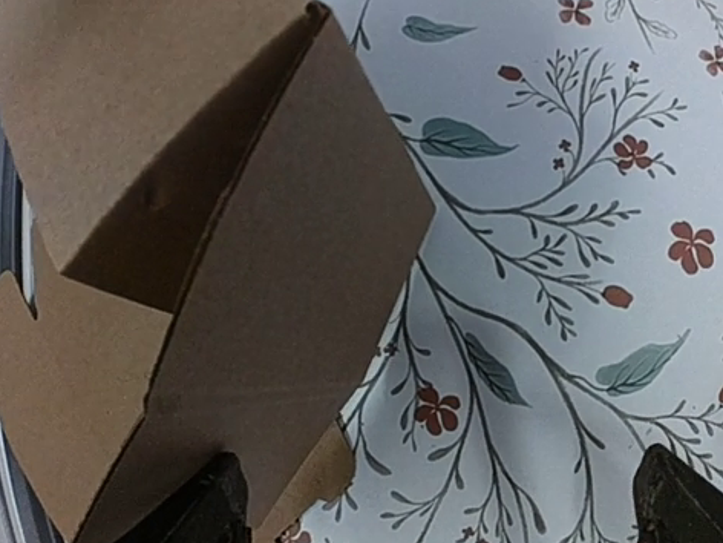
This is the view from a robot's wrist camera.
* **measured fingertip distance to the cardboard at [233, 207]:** 2.6 inches
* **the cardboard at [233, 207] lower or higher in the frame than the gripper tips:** higher
